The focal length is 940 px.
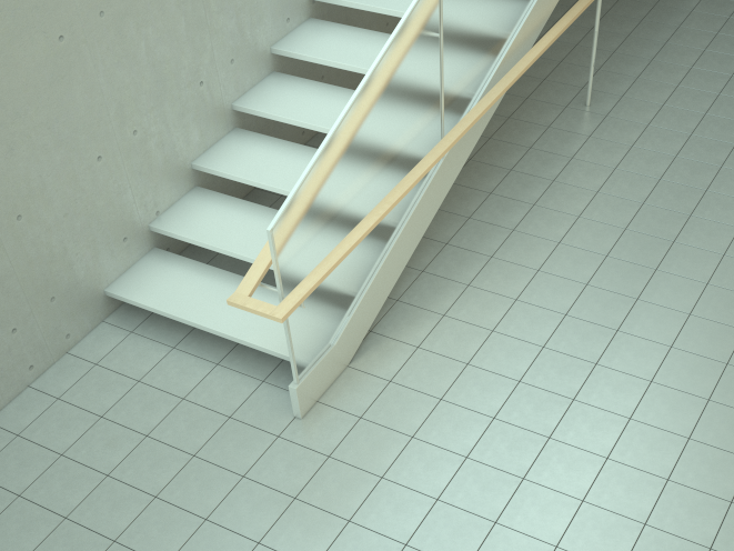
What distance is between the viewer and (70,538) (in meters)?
4.57

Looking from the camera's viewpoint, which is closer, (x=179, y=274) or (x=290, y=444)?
(x=290, y=444)

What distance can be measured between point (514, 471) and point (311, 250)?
150 centimetres

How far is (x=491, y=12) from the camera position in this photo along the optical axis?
5.97m

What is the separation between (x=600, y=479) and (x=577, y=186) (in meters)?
2.67

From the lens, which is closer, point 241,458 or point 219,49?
point 241,458

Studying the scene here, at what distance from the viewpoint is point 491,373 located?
17.4ft

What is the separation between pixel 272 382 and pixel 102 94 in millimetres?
1789

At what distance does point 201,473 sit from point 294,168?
218 centimetres

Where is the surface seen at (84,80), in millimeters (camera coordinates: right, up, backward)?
(-1486, 979, -5468)

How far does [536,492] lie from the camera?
15.0 feet

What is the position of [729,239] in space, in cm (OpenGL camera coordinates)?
(230, 22, -616)

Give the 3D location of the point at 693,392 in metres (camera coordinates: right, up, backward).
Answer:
(1.77, -0.62, -5.08)

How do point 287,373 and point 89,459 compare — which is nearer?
point 89,459

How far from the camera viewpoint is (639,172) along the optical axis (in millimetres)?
6842

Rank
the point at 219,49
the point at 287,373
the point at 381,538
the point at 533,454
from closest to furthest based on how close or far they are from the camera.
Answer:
the point at 381,538, the point at 533,454, the point at 287,373, the point at 219,49

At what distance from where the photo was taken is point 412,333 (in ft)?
18.5

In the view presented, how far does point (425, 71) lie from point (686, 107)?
9.64 ft

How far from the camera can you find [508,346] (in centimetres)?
549

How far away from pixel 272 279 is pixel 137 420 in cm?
138

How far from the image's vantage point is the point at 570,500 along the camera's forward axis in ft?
14.9

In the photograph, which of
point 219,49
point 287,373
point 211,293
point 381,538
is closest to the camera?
point 381,538

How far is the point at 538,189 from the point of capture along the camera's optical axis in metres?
6.76
